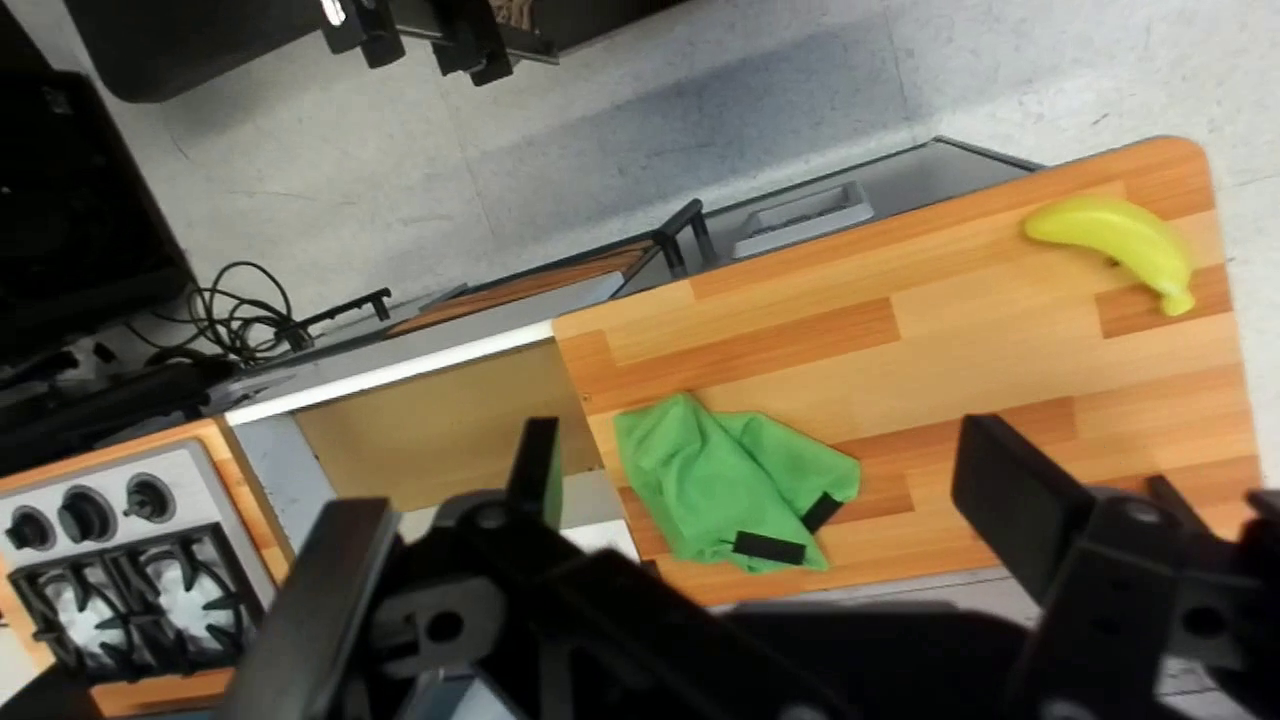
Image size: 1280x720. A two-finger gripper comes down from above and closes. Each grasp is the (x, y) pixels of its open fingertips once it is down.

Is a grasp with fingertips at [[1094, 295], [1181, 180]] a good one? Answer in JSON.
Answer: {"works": true}

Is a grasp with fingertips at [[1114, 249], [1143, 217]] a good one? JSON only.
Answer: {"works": false, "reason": "too_narrow"}

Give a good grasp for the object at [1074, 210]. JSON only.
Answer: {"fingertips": [[1095, 272], [1163, 193]]}

